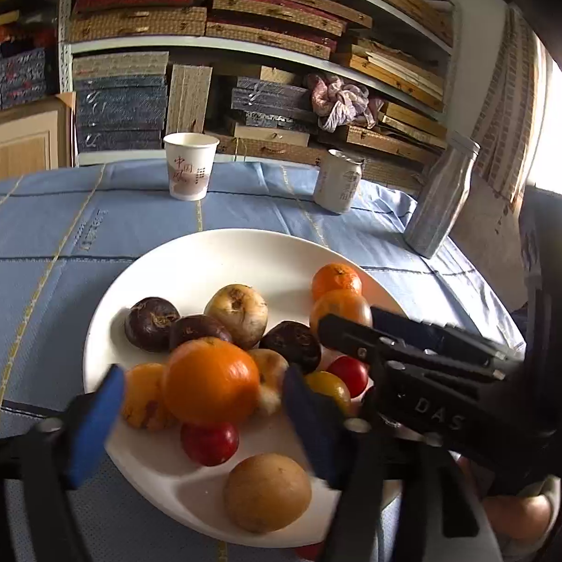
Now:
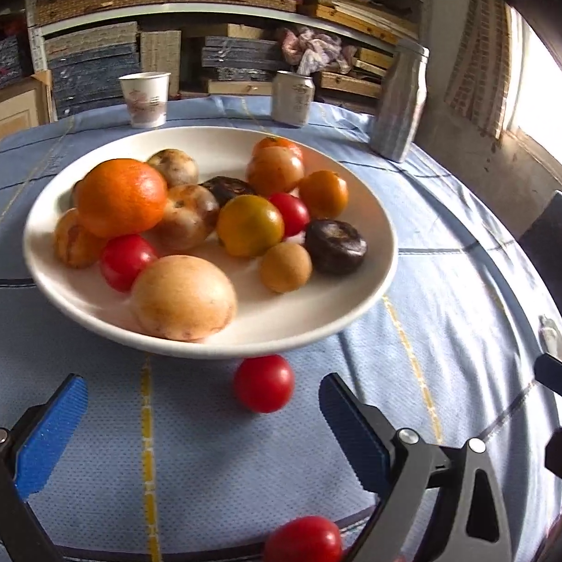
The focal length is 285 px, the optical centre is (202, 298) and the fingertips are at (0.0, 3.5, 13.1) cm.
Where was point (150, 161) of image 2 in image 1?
[220, 301]
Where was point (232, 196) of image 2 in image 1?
[305, 361]
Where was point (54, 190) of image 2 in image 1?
[106, 311]
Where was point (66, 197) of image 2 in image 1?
[118, 322]
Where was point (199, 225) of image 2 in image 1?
[277, 405]
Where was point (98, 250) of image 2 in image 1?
[174, 423]
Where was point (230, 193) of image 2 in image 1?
[301, 352]
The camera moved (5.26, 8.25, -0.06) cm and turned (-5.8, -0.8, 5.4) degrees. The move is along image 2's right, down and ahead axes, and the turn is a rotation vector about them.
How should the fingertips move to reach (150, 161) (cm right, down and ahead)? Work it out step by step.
Same point in image 1: (220, 301)
Lens distortion: too large to triangulate
Depth by eye ~ 19.0 cm
Right of the camera ~ -3.9 cm
Down from the camera ~ -10.1 cm
From the fingertips = (right, down, depth) - fingertips = (-3.9, -10.1, 19.0) - (0.0, 3.5, 13.1) = (-3.9, -13.6, 5.9) cm
Between the fingers? no
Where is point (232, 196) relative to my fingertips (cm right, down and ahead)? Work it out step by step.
Same point in image 1: (305, 361)
Lens distortion: small
Corrected for the turn = (305, 361) rotated by (5.8, 0.8, -5.4) degrees = (312, 322)
Disparity in y = 322 - 196 = 126 px
Pixels from centre = 322 - 298 = 24 px
Depth = (focal length * move down - pixels from centre * move ahead) / disparity = (285 * 8.25 - 24 * (-0.06)) / 126 = (2351.25 - (-1.44)) / 126 = 2352.69 / 126 = 18.7 cm
Right of the camera ~ 2.1 cm
Down from the camera ~ -7.0 cm
From the fingertips = (right, down, depth) - fingertips = (2.1, -7.0, 18.7) - (0.0, 3.5, 13.1) = (2.1, -10.5, 5.6) cm
Between the fingers? no
